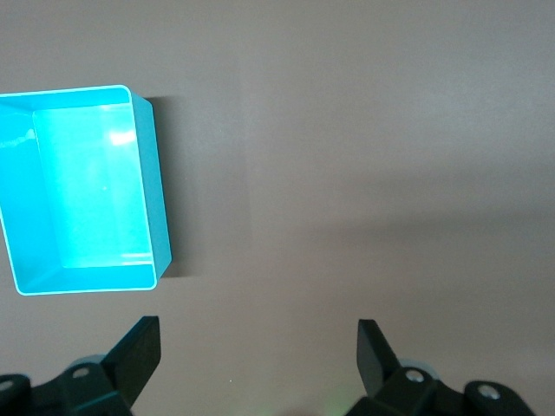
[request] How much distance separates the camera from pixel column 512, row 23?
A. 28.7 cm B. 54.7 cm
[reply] B.
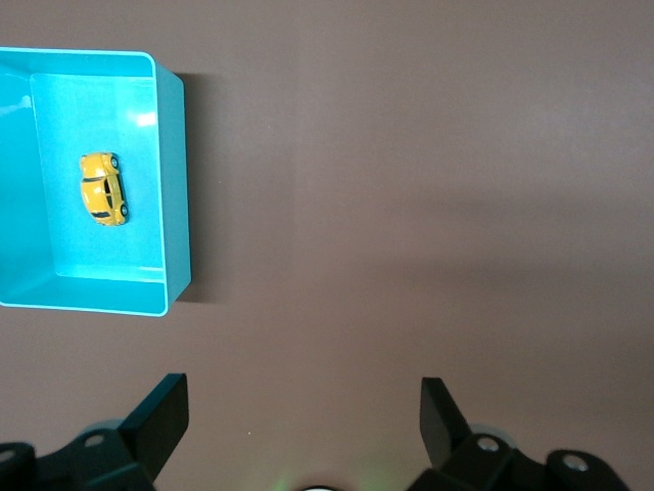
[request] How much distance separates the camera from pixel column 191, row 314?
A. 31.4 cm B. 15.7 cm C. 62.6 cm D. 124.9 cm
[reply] C.
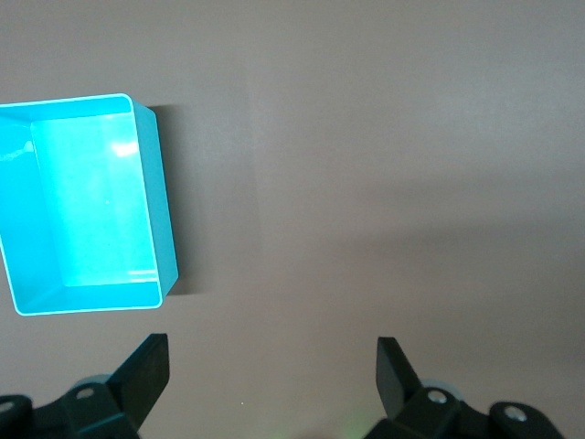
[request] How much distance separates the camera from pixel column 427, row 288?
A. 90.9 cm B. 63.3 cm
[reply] B.
